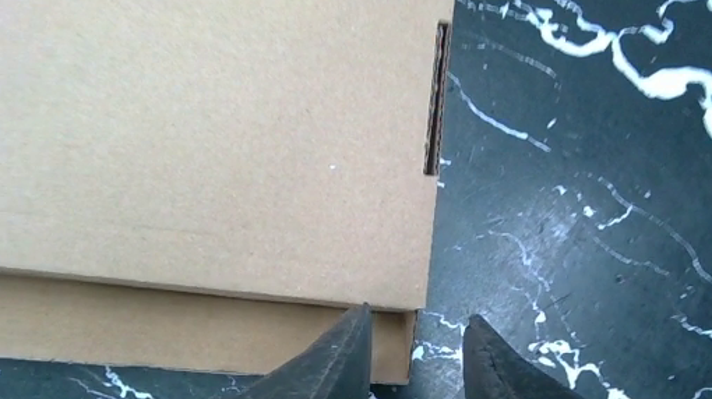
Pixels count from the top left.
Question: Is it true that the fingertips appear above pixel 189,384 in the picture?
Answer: Yes

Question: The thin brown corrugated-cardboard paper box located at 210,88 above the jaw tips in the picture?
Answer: Yes

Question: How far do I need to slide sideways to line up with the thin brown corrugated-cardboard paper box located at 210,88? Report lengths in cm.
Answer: Left by 6.0 cm

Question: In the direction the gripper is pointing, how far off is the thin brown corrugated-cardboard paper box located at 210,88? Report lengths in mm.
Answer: 58 mm

